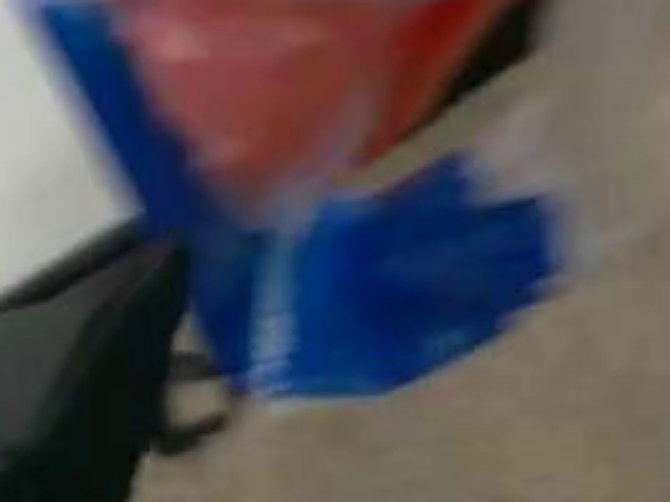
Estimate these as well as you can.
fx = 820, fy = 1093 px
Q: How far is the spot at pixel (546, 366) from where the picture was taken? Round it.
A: 47 cm
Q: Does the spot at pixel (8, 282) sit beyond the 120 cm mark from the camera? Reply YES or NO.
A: NO
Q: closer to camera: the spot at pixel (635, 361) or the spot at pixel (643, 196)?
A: the spot at pixel (635, 361)
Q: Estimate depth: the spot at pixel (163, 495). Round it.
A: 48 cm
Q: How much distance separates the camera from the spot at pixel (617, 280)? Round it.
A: 50 cm
